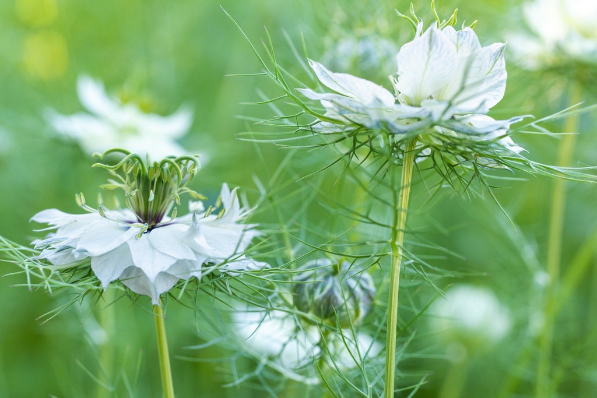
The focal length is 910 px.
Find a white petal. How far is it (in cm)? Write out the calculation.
Position in the image: (425, 66)
Edge pixels: (407, 104), (443, 34)
Apparent size = √((443 - 407)² + (104 - 34)²) = 79 px
True size ≈ 1.3 cm
Depth = focal length · true size / apparent size = 910 · 1.3 / 79 = 15.0 cm
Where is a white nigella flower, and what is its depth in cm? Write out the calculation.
Position in the image: (151, 231)
Edge pixels: (37, 242), (253, 229)
Apparent size = √((253 - 37)² + (242 - 229)²) = 216 px
True size ≈ 4.0 cm
Depth = focal length · true size / apparent size = 910 · 4.0 / 216 = 16.9 cm
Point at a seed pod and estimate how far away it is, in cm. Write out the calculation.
Position in the image: (334, 292)
Edge pixels: (294, 282), (372, 299)
Apparent size = √((372 - 294)² + (299 - 282)²) = 80 px
True size ≈ 1.8 cm
Depth = focal length · true size / apparent size = 910 · 1.8 / 80 = 20.5 cm
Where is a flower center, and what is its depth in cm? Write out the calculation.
Position in the image: (151, 185)
Edge pixels: (93, 166), (204, 197)
Apparent size = √((204 - 93)² + (197 - 166)²) = 115 px
True size ≈ 2.3 cm
Depth = focal length · true size / apparent size = 910 · 2.3 / 115 = 18.2 cm
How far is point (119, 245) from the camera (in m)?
0.161
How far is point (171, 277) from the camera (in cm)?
16.1
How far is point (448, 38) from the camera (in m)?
0.157
